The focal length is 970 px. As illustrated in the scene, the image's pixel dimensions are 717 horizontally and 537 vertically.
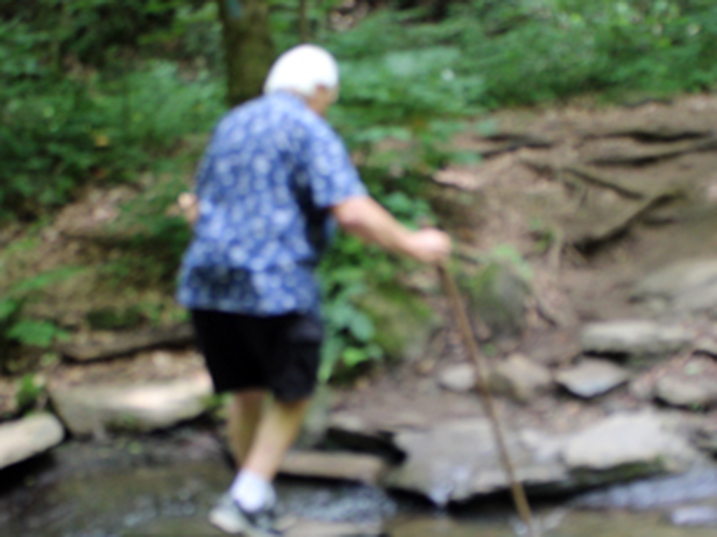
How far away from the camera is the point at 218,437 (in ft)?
18.9

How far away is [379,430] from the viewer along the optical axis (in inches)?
216

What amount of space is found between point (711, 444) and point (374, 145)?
3446 mm

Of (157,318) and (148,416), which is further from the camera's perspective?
(157,318)

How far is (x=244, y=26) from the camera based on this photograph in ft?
20.6

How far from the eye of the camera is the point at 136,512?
15.9 feet

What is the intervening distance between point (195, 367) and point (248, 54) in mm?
2048

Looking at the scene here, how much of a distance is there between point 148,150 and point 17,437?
138 inches

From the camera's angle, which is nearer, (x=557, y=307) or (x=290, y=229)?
(x=290, y=229)

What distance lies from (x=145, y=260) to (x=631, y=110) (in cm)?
604

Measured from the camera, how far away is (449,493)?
4.79 m

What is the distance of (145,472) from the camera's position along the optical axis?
5320 mm

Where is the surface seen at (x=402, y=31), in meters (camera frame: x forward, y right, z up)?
(9.27, 0.42, 2.21)

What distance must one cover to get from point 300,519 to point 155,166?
145 inches

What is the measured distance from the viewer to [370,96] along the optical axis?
7.04 metres

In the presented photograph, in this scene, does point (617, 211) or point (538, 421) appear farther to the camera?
point (617, 211)

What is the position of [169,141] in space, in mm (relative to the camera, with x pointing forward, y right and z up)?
(8185, -1565, 1045)

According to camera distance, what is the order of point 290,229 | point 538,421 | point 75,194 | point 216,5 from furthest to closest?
point 75,194, point 216,5, point 538,421, point 290,229

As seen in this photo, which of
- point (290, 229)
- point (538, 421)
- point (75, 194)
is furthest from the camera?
point (75, 194)

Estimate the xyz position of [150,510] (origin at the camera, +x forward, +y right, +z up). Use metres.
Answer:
(4.87, -1.06, -1.23)

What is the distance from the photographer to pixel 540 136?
32.7ft

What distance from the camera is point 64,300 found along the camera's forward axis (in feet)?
22.8

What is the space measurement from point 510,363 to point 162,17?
7742 millimetres
